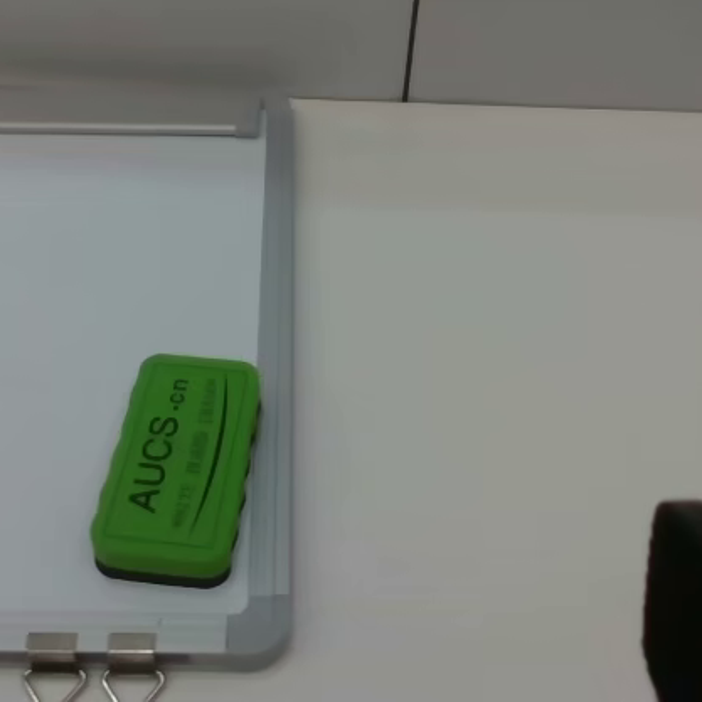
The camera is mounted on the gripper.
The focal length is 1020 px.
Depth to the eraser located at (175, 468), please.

0.439 m

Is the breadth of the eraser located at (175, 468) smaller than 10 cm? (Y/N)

Y

